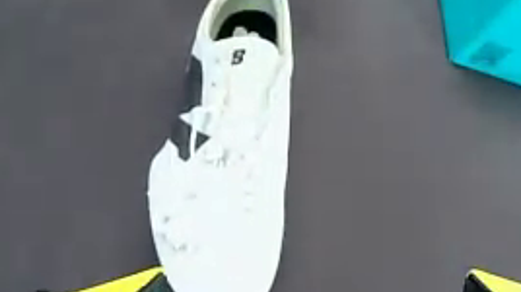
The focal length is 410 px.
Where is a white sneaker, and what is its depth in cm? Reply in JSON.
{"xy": [218, 174], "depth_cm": 27.8}
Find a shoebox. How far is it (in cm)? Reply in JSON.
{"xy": [508, 37], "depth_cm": 45.0}
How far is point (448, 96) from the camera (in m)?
0.480
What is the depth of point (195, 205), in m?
0.270
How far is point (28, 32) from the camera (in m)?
0.343
